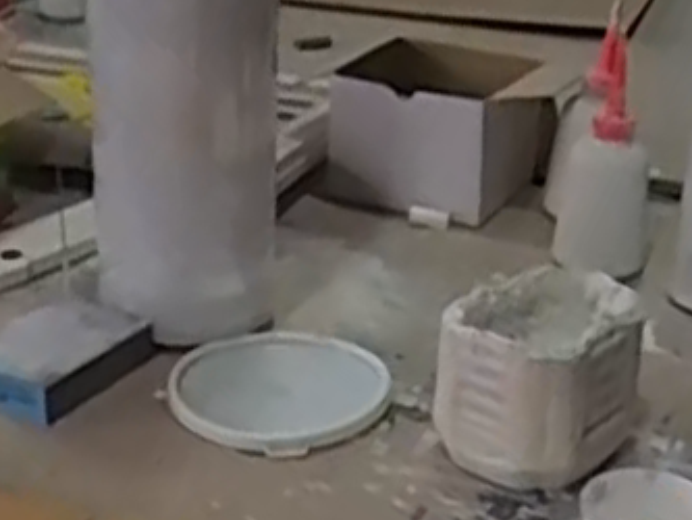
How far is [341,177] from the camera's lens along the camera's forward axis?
1.037 m

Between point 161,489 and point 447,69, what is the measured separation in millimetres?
499

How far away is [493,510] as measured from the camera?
0.684 m

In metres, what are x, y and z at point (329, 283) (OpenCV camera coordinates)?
(-0.011, 0.016, 0.916)

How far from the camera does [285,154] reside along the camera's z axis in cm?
109.2

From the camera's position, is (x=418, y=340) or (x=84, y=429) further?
(x=418, y=340)

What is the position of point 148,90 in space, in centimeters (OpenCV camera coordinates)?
(-11.1, -9.5, 76.9)

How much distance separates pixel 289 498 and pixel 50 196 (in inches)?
16.83

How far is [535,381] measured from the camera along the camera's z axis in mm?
659

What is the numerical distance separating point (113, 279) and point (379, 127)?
26.1cm

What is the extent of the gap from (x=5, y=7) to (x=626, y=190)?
2.886ft

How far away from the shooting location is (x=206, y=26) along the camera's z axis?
0.760 metres

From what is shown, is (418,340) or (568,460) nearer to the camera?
(568,460)

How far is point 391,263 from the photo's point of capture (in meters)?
0.963

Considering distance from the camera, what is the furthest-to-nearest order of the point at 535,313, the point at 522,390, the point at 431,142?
the point at 431,142, the point at 535,313, the point at 522,390

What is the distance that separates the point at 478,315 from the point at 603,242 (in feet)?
0.826

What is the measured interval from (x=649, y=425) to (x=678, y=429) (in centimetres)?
1.6

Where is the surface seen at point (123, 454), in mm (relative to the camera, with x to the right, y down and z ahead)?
(-119, 104, 727)

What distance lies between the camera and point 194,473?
2.320 feet

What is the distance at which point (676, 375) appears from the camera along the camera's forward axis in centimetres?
82.0

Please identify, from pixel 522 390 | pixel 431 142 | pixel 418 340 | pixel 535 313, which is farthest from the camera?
pixel 431 142

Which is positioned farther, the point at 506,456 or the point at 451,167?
the point at 451,167

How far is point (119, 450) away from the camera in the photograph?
0.730 metres
